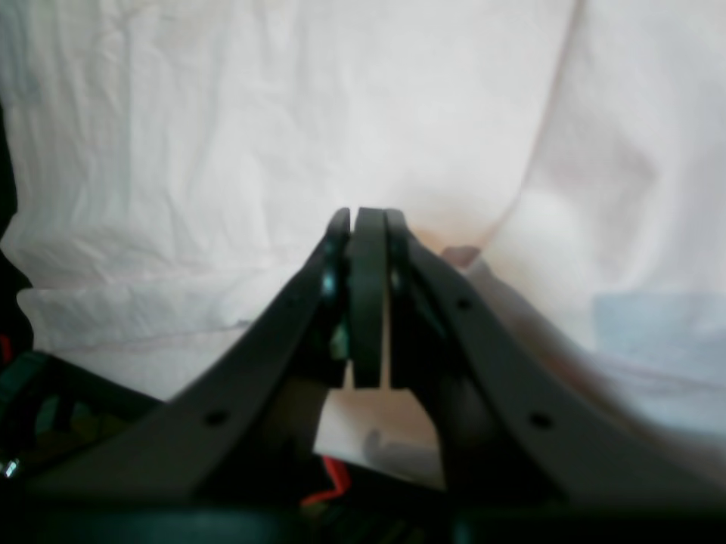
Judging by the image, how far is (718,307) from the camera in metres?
0.11

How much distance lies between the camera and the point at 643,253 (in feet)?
0.39

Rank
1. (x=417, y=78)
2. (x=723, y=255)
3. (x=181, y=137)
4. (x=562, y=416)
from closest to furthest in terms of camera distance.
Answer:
(x=562, y=416)
(x=723, y=255)
(x=417, y=78)
(x=181, y=137)

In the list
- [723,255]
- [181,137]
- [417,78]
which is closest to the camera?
[723,255]

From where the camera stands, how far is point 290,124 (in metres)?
0.19

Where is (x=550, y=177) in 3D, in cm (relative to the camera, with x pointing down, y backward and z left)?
(-3.0, -13.0, -6.0)

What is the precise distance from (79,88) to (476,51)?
0.30m

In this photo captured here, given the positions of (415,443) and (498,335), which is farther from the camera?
(415,443)

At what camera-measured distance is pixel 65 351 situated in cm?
38.1

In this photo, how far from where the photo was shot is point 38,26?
327 millimetres

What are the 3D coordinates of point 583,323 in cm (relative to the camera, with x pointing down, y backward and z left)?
(1.7, -13.1, -7.1)

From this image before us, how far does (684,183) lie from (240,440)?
0.13m

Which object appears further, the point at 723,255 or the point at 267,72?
the point at 267,72

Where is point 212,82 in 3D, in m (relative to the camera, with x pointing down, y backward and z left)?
(-0.099, -0.219, 0.078)

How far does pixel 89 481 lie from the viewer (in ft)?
0.16

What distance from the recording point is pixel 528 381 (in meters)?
0.06

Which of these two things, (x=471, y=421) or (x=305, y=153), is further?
(x=305, y=153)

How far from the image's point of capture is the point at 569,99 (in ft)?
0.41

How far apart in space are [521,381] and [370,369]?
38 millimetres

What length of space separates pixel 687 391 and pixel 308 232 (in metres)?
0.15

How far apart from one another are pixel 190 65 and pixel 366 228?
0.610 feet

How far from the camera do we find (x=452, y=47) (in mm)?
144

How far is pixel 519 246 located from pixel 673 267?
1.72 inches
